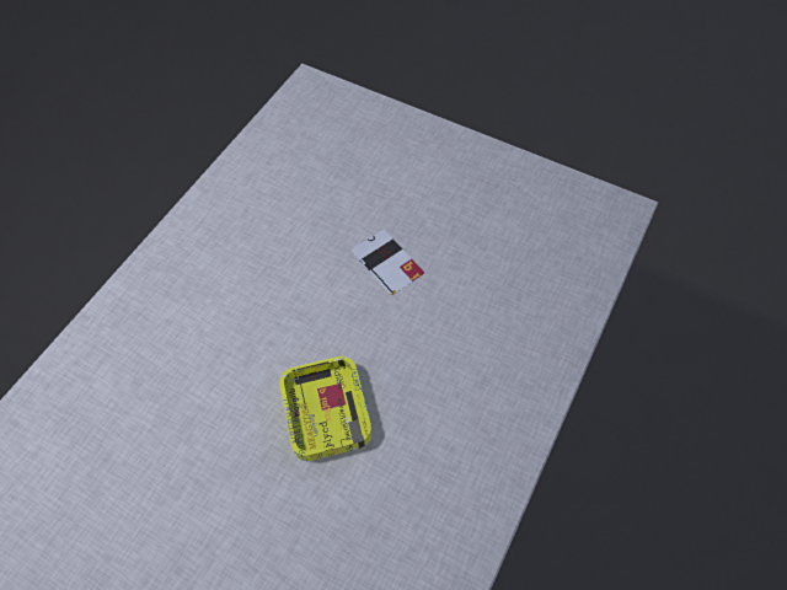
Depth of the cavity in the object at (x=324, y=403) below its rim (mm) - 16 mm
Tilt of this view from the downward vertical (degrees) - 30°
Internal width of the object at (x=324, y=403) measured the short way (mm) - 77 mm
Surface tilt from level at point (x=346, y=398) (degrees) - 0°
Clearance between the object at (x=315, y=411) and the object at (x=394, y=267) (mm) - 106 mm
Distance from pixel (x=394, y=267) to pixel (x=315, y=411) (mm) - 211 mm
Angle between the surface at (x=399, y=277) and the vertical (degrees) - 90°
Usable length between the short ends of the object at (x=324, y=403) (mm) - 93 mm
